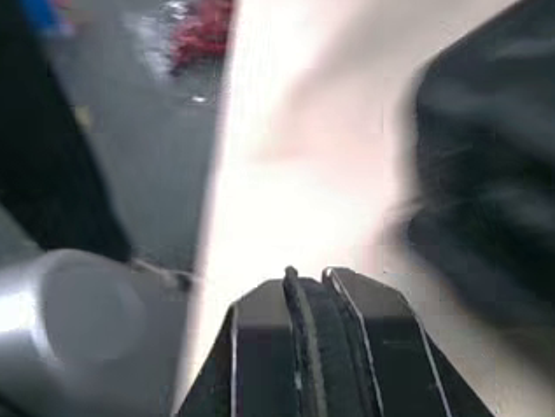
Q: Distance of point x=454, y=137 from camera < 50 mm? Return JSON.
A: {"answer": false}
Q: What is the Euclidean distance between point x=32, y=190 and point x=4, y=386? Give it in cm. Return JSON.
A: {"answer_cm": 58.6}
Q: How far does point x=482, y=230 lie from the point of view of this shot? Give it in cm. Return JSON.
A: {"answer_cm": 11.7}
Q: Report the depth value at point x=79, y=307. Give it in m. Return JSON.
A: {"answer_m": 0.337}
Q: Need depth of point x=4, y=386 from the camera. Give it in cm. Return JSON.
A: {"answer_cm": 32.1}
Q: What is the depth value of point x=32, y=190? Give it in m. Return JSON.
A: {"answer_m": 0.869}
